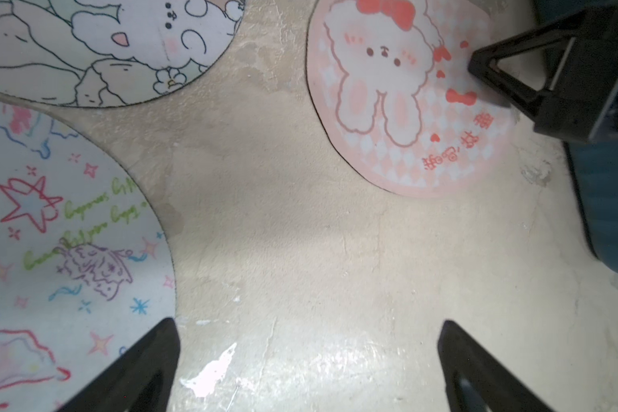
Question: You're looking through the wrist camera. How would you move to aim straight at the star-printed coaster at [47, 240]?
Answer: left 12.5 centimetres, then up 0.9 centimetres

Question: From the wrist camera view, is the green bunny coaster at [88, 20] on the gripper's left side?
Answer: yes

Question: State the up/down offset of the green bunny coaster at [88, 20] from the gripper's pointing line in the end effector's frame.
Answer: up 9.5 centimetres

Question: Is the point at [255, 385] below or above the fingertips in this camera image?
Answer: below

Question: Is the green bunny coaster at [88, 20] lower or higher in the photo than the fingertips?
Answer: higher

